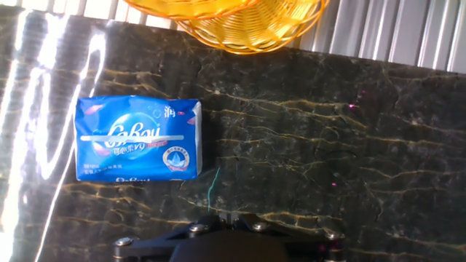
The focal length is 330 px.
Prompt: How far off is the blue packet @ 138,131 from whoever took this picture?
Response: Maybe 378 millimeters.

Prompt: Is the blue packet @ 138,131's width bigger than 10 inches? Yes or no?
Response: no

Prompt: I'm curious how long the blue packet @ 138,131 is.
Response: Maybe 141 millimeters.

